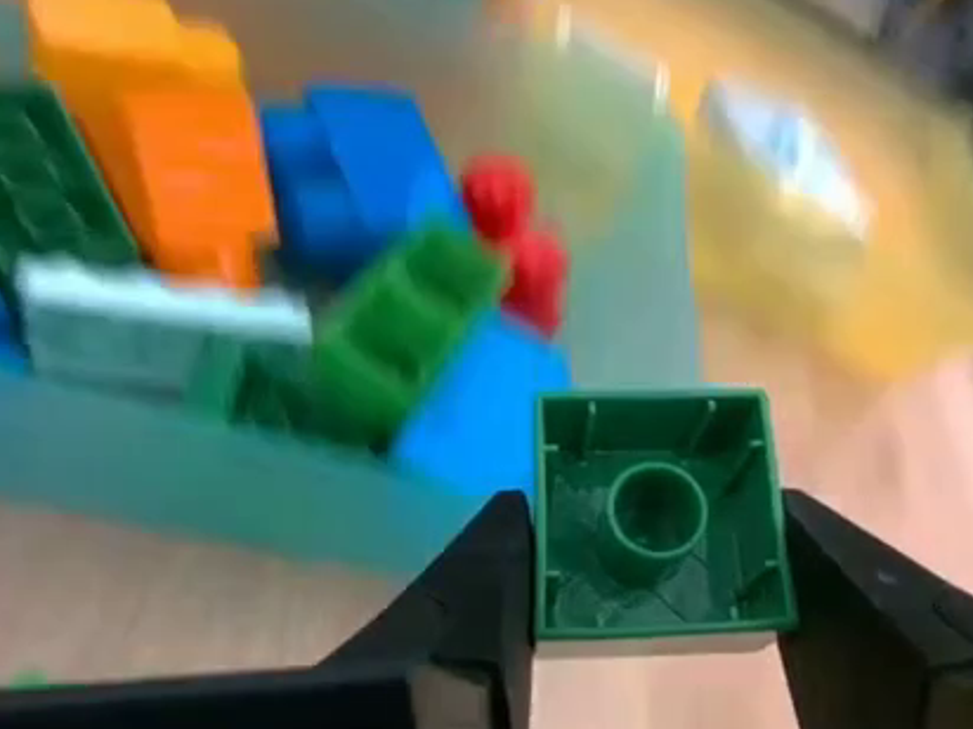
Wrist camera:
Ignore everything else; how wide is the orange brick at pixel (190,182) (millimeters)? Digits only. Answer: 42
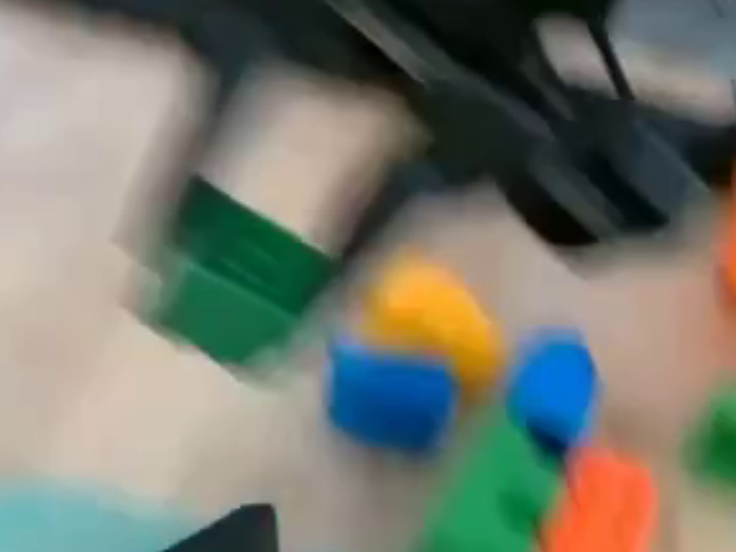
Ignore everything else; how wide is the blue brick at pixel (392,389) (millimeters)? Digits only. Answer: 47
